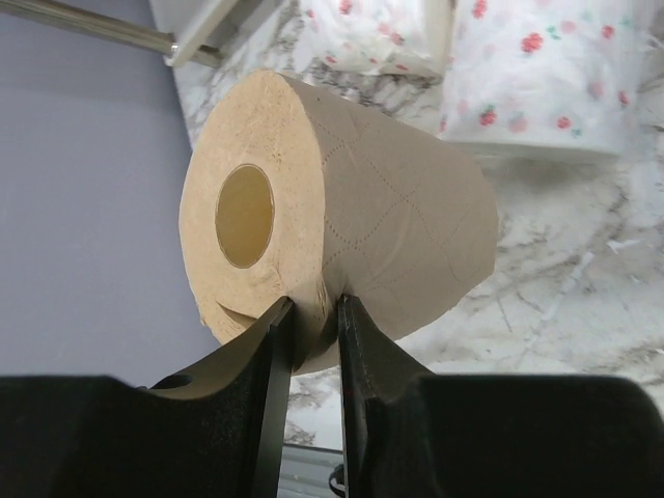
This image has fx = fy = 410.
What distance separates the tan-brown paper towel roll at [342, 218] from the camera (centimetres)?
About 12.9 centimetres.
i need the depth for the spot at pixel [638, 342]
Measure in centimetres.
About 27.9 centimetres.
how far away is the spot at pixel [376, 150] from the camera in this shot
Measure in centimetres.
About 14.3 centimetres.
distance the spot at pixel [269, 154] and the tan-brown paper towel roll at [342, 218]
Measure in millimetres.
About 38 millimetres.
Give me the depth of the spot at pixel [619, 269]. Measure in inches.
About 11.0 inches.
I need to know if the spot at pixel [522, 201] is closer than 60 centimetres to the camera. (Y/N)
Y.
